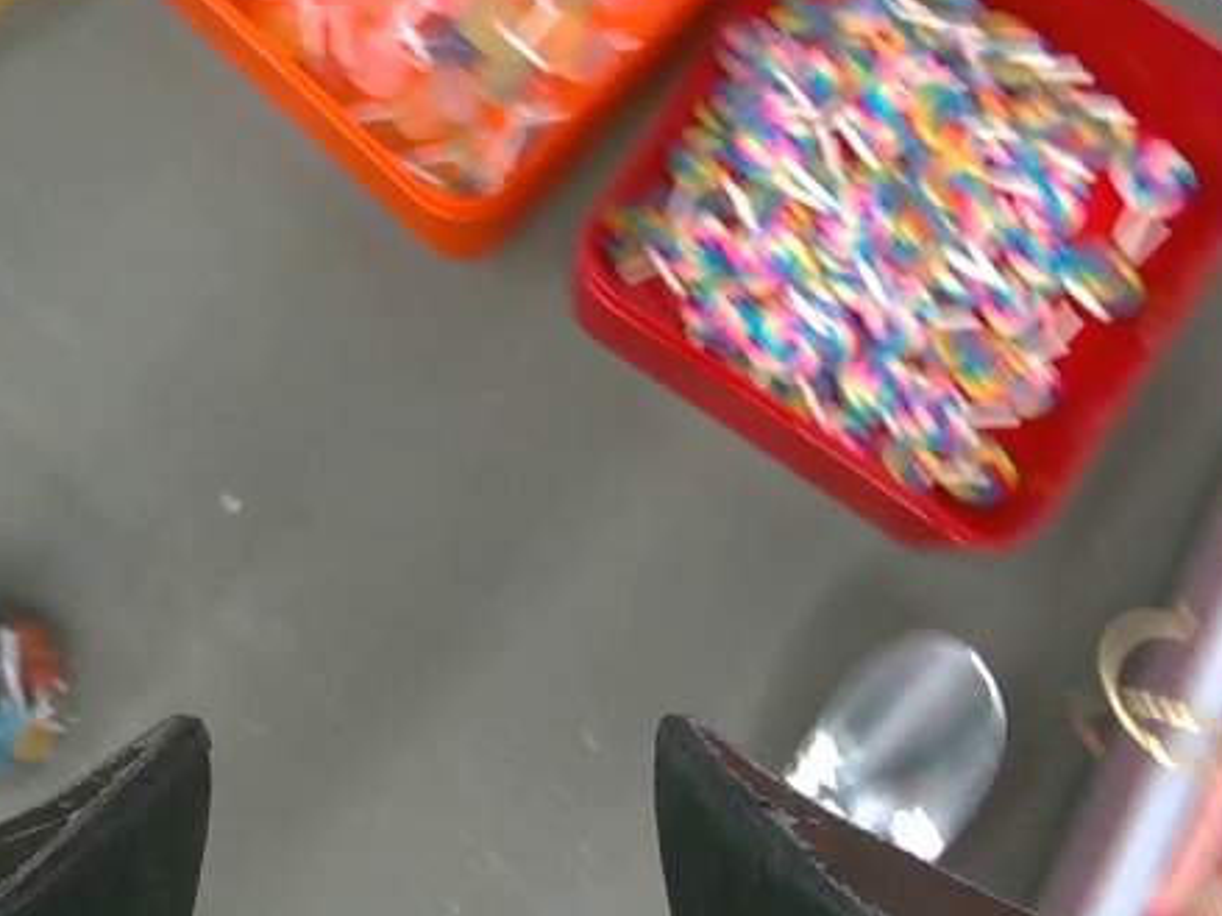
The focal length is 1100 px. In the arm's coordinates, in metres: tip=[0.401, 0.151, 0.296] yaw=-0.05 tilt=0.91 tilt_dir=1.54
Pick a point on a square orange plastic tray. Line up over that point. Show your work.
Square orange plastic tray: pixel (449, 54)
Where the gripper would land: (451, 670)
Error right in the image ≈ -0.003 m
Error up in the image ≈ 0.236 m
Image right, in the arm's axes = (cos(yaw), sin(yaw)) = (cos(-0.05), sin(-0.05)) = (0.999, -0.050)
Image up, in the arm's axes = (-sin(yaw), cos(yaw)) = (0.050, 0.999)
Move = error right × image right + error up × image up = -0.003 × (0.999, -0.050) + 0.236 × (0.050, 0.999) = (0.009, 0.236) m
New position = tip + move = (0.401, 0.151) + (0.009, 0.236) = (0.410, 0.387) m
Distance to move = √(0.009² + 0.236²) = 0.236 m
Lined up before the move (within 0.02 m)? 0.236 ≥ 0.02, so no
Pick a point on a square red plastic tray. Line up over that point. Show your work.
Square red plastic tray: pixel (1192, 96)
Where the gripper would land: (451, 670)
Error right in the image ≈ 0.260 m
Error up in the image ≈ 0.206 m
Image right, in the arm's axes = (cos(yaw), sin(yaw)) = (cos(-0.05), sin(-0.05)) = (0.999, -0.050)
Image up, in the arm's axes = (-sin(yaw), cos(yaw)) = (0.050, 0.999)
Move = error right × image right + error up × image up = 0.260 × (0.999, -0.050) + 0.206 × (0.050, 0.999) = (0.270, 0.193) m
New position = tip + move = (0.401, 0.151) + (0.270, 0.193) = (0.671, 0.344) m
Distance to move = √(0.270² + 0.193²) = 0.332 m
Lined up before the move (within 0.02 m)? 0.332 ≥ 0.02, so no
